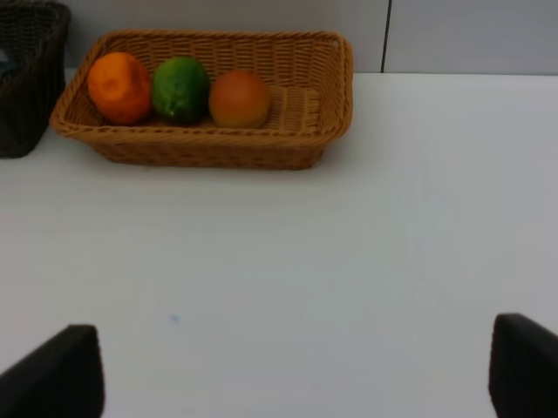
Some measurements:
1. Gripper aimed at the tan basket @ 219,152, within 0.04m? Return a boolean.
False
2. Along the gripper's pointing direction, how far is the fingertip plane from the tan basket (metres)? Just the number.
0.405
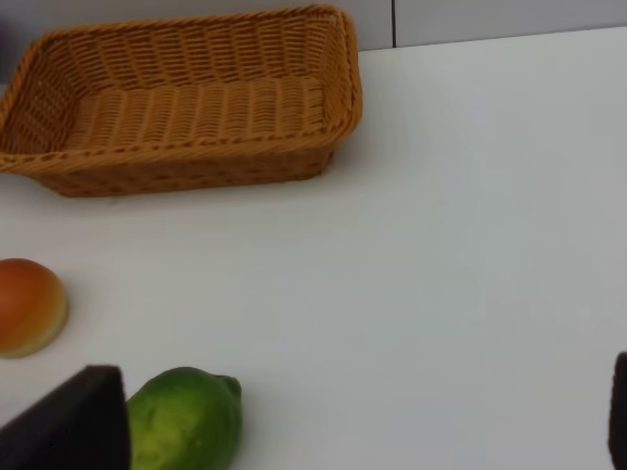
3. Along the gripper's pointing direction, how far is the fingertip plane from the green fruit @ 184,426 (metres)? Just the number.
0.178
